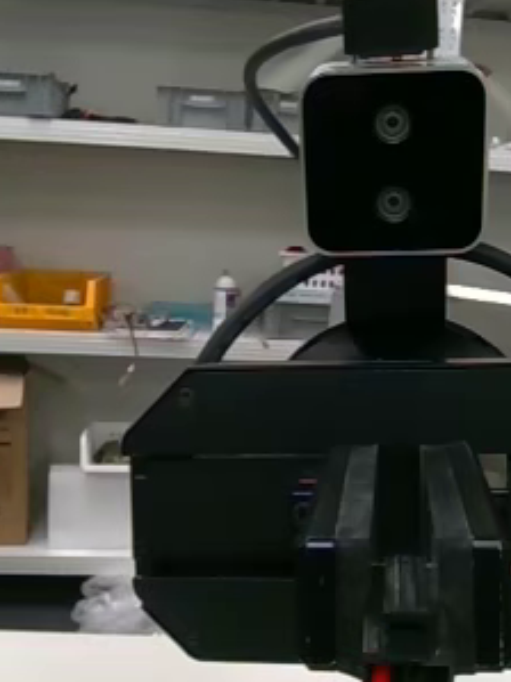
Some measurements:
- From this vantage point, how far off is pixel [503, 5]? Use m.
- Looks like 2.797 m.
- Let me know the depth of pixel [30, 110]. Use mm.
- 2596 mm or so.
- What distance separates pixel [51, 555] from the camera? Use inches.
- About 106.6 in.
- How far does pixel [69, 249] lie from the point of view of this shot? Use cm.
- Somewhere near 302.3 cm.
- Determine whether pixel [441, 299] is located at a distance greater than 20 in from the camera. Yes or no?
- No.
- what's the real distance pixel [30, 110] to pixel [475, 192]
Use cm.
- It comes to 255.9 cm.
